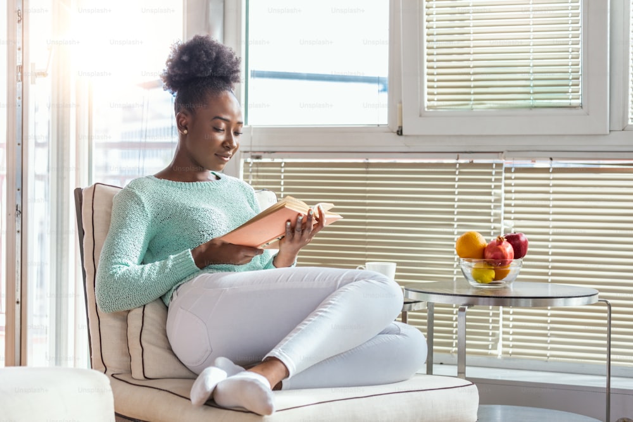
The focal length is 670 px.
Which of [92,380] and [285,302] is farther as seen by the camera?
[285,302]

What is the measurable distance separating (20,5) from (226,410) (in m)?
2.27

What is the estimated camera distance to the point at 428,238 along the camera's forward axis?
8.82ft

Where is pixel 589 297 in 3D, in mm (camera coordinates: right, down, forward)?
(781, 246, 1931)

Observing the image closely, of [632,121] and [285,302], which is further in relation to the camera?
[632,121]

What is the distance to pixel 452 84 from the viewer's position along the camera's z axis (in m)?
2.66

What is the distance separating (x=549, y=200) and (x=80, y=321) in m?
2.05

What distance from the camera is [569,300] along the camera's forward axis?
1.88 meters

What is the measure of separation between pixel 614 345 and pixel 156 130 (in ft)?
6.49

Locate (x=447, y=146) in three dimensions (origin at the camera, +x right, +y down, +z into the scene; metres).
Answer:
(0.52, -0.25, 2.66)

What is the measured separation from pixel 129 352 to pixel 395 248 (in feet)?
4.32

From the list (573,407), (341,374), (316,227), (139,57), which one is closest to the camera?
(341,374)

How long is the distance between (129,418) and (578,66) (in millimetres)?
2002

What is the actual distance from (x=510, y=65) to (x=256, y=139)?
1075 millimetres

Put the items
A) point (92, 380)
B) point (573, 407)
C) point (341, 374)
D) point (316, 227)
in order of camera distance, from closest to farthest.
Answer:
point (92, 380)
point (341, 374)
point (316, 227)
point (573, 407)

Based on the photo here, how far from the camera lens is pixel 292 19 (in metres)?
2.90

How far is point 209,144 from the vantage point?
2037 mm

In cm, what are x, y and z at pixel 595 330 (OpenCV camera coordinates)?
(104, 44, 251)

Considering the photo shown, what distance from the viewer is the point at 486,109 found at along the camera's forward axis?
103 inches

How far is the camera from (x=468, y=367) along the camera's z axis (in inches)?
105

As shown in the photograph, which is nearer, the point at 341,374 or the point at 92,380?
the point at 92,380

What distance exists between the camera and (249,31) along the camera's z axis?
9.70 ft

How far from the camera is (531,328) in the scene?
2576 millimetres
